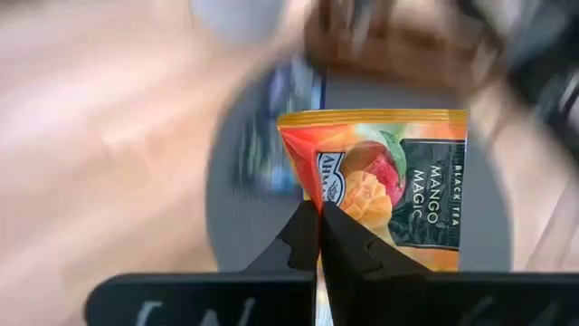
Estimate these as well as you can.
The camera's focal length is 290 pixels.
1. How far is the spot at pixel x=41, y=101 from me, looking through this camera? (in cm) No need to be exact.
22
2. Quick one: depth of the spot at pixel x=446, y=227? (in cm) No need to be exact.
12
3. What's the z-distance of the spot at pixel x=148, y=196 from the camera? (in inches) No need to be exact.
9
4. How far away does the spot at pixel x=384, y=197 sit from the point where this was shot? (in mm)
115
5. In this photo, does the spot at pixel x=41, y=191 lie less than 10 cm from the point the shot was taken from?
No.
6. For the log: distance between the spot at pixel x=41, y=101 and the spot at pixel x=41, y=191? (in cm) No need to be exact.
7
